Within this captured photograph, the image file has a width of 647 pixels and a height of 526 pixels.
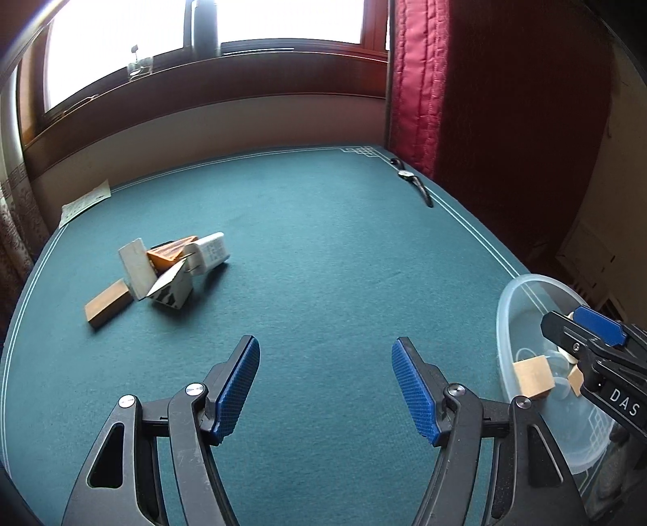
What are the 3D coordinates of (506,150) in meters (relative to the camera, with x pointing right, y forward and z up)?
(0.425, 0.412, 0.287)

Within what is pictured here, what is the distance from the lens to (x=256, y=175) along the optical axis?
392 mm

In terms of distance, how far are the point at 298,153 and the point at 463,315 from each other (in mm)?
437

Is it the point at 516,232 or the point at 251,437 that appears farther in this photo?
the point at 516,232

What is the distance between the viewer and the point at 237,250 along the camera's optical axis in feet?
0.851

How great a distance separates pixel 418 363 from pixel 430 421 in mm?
29

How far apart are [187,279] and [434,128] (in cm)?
46.5

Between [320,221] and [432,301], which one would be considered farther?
[320,221]

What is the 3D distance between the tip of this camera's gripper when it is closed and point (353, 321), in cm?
7.9

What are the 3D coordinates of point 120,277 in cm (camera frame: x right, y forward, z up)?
(-23.7, 22.0, -0.4)

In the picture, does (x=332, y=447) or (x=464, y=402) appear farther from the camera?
(x=332, y=447)

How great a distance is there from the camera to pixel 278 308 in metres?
0.211

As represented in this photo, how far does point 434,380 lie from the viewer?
0.262 feet

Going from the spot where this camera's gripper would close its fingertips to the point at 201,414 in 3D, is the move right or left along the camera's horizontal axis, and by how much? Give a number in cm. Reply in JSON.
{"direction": "left", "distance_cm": 4.0}

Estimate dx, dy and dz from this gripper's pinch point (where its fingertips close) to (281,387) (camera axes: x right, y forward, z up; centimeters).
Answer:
(-3.0, 3.2, -4.5)

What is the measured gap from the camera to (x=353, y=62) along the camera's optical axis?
17.22 inches

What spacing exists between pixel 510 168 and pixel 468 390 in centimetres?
64.0

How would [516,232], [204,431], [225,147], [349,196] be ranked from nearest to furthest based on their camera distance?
[204,431] → [349,196] → [225,147] → [516,232]

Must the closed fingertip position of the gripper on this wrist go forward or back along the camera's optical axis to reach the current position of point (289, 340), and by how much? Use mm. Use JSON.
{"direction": "forward", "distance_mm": 60}

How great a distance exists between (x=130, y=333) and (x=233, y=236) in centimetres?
15.9

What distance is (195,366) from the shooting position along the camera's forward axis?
0.165 meters

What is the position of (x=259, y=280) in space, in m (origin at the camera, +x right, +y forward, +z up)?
(-0.061, 0.232, -0.006)

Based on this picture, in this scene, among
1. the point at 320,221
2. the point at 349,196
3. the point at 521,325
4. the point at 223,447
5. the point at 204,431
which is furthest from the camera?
the point at 349,196

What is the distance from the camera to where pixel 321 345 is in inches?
7.42

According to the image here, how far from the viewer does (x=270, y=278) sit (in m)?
0.234

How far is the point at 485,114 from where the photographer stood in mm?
341

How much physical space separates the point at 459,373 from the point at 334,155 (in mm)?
457
